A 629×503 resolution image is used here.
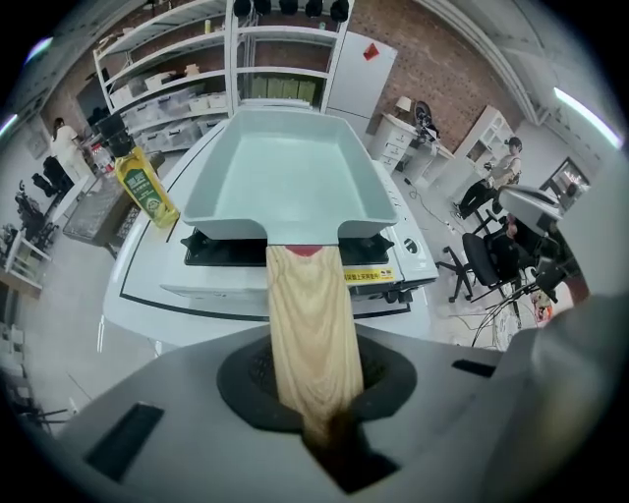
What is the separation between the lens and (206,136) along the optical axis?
39.2cm

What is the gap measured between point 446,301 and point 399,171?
2172 millimetres

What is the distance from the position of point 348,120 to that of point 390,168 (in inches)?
38.43

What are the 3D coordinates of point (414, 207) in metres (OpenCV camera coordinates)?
(1.418, -0.586, 1.784)

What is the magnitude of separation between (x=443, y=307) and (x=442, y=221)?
1.39 metres

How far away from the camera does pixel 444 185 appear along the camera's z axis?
227.0 centimetres

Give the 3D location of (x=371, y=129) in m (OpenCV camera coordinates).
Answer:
(0.926, -1.865, 1.826)

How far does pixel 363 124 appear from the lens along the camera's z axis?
1384mm

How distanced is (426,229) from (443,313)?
105.1 centimetres

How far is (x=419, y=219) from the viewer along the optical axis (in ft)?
5.54

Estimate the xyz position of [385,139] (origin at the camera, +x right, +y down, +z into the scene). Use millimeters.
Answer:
(989, -1489, 1598)

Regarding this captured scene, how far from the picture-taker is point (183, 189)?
0.857 feet

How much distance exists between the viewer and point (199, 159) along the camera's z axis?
318 millimetres

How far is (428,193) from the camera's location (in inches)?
83.15

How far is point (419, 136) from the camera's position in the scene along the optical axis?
1392 mm

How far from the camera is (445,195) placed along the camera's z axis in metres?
2.28
